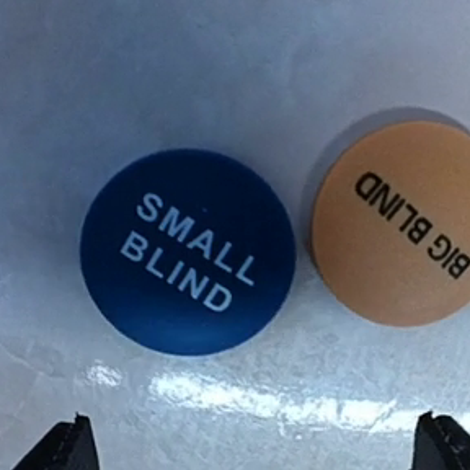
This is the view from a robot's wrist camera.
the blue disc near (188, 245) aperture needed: 5 cm
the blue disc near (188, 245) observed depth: 13 cm
